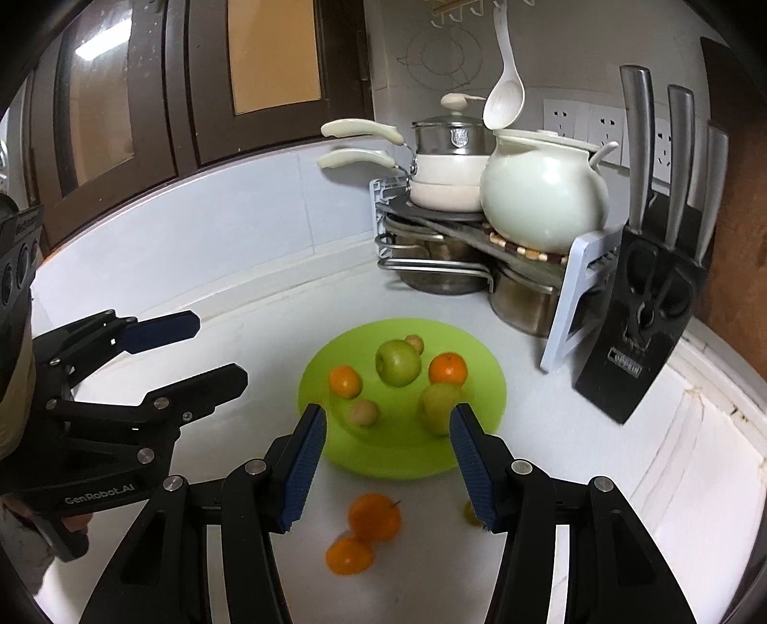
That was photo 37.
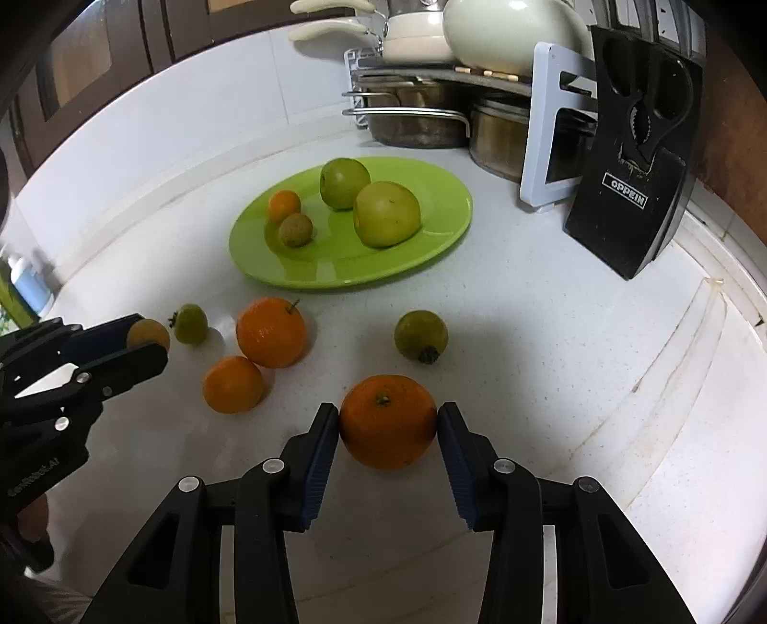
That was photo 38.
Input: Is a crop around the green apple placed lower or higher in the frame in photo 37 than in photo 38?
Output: Lower
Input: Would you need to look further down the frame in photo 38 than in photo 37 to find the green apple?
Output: No
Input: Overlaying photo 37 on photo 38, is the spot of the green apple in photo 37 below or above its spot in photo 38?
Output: Below
